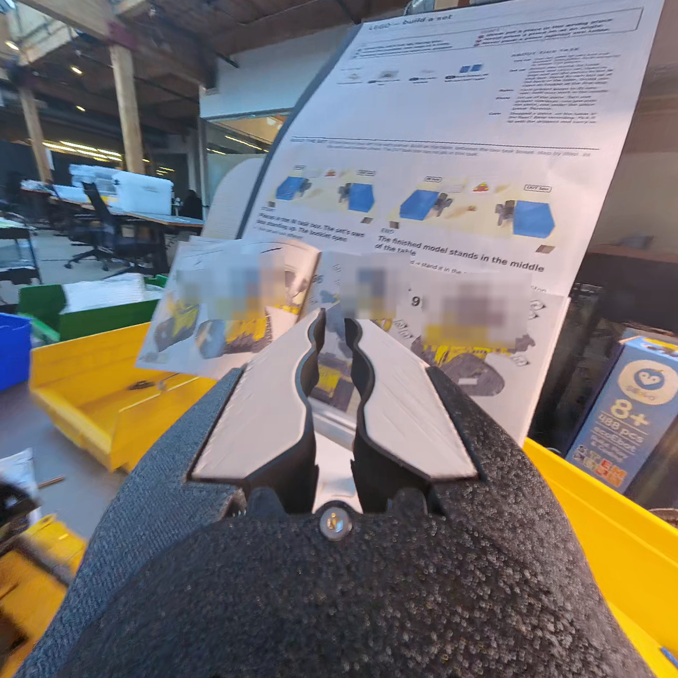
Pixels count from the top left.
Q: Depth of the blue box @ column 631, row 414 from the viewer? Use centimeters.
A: It's roughly 30.5 cm from the lens.
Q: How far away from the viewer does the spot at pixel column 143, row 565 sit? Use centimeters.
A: About 4.9 cm.
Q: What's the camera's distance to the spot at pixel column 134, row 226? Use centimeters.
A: It's 313.2 cm away.
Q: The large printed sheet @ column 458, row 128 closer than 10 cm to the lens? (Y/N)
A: N.
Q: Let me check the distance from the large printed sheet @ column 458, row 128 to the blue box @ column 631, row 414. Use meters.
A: Looks like 0.340 m.
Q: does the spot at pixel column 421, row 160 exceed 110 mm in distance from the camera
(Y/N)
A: Y.
